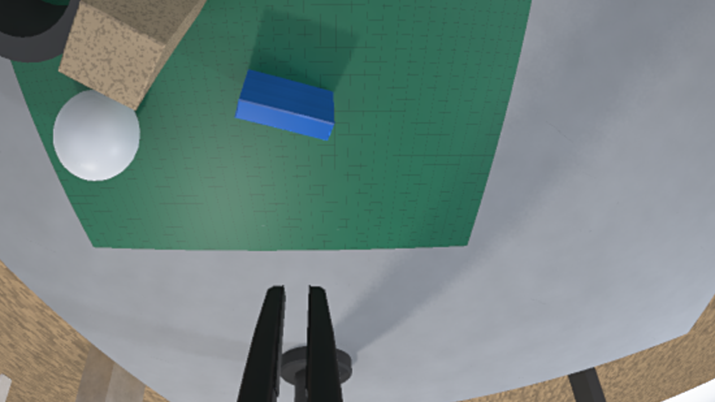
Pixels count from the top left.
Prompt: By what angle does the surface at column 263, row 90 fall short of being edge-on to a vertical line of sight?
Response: 0°

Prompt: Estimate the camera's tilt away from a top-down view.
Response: 44°

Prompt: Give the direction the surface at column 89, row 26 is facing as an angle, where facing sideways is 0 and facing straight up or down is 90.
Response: 90°

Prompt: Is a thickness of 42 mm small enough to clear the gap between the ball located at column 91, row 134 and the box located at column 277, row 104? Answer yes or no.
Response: yes

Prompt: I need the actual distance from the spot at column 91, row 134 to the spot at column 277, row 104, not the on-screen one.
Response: 111 mm

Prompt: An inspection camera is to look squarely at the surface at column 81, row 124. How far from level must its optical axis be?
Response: 41°

